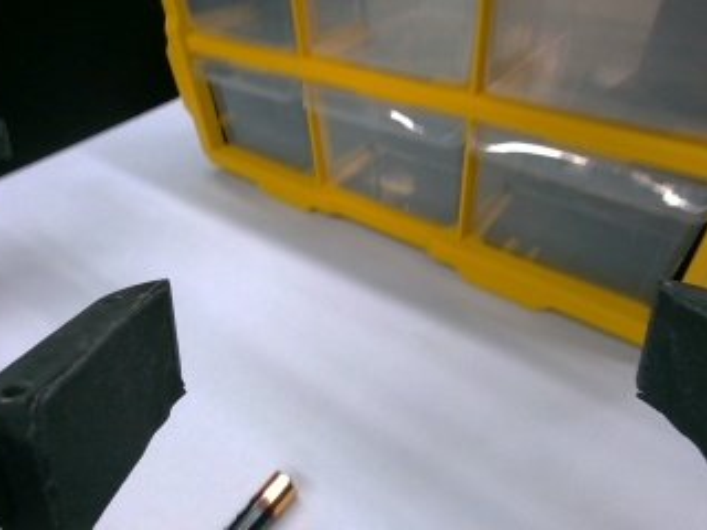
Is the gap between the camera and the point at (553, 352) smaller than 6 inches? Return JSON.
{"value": false}
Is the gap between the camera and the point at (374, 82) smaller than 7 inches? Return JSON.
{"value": false}
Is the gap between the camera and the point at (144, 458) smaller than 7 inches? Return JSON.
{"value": false}
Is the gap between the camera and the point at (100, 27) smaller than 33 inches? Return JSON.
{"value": false}
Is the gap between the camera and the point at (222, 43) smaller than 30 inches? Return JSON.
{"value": true}
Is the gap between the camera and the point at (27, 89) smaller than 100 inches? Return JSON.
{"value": true}
